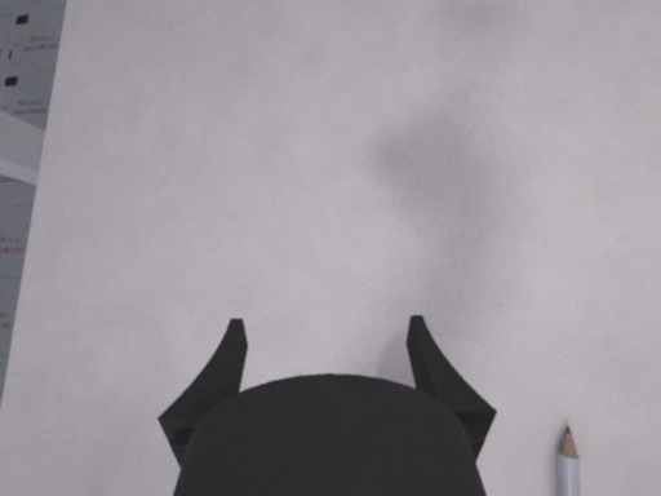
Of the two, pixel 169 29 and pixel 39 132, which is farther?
pixel 39 132

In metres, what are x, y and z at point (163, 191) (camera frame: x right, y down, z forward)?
(-0.223, -0.075, 0.498)

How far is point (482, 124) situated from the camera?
41.8 centimetres

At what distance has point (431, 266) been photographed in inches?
16.09

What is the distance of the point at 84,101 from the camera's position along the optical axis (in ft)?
1.804

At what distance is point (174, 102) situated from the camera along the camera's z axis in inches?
20.24

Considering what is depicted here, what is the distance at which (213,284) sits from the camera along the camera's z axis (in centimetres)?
46.3

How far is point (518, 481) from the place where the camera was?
0.363 meters

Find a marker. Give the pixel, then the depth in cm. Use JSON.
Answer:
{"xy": [568, 466], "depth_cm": 34.1}

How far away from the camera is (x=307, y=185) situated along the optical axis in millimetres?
454

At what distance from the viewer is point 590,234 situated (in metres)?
0.379

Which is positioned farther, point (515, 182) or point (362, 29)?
point (362, 29)

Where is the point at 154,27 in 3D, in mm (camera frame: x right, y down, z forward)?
(-255, -319, 540)

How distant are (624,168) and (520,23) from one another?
19.8 centimetres

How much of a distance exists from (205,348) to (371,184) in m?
0.280

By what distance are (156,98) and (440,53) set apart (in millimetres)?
383

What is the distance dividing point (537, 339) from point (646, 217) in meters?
0.161

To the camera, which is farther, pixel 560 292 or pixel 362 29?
pixel 362 29
